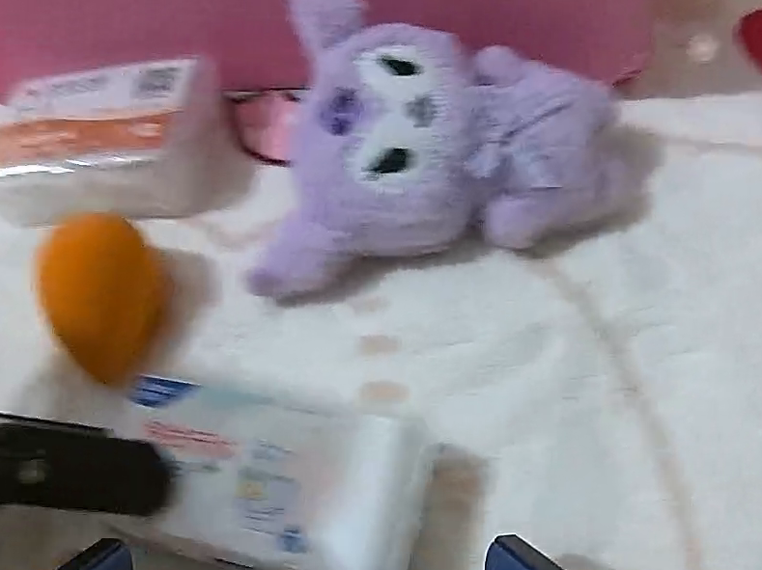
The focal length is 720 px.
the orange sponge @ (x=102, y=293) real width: 0.05 m.
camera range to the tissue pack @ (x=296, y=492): 0.17 m.
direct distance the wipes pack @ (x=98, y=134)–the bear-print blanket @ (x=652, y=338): 0.19 m.
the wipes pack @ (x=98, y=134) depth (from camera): 0.24 m.
